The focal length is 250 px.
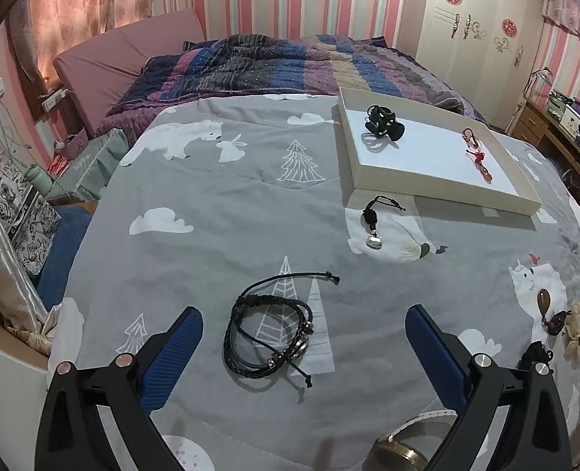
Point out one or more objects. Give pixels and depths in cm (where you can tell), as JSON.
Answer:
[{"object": "white tray", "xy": [443, 190], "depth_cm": 25.3}, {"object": "black braided cord bracelet", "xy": [270, 339]}, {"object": "silver charm", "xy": [374, 242], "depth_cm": 22.7}, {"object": "white strap", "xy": [403, 451]}]

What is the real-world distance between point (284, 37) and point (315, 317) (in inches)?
117.25

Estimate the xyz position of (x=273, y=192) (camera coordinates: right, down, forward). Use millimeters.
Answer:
(-18, -46, 265)

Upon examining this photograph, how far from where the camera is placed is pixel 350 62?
130.4cm

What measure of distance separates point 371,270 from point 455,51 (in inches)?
107.78

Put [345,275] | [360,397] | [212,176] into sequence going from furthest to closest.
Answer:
[212,176] → [345,275] → [360,397]

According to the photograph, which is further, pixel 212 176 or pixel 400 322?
pixel 212 176

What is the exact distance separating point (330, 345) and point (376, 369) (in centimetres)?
4.1

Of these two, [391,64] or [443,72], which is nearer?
[391,64]

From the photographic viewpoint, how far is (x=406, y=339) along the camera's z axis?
0.17 metres

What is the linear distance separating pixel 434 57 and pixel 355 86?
5.299 feet

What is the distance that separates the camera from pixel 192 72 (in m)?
1.19

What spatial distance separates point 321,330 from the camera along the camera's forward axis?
0.18m

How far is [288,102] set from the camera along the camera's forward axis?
1.302ft

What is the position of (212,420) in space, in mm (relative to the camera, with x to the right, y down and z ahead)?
(-57, 131, 135)

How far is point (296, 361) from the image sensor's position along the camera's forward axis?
0.17 metres

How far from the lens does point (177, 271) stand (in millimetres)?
204

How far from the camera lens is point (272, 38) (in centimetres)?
136.7
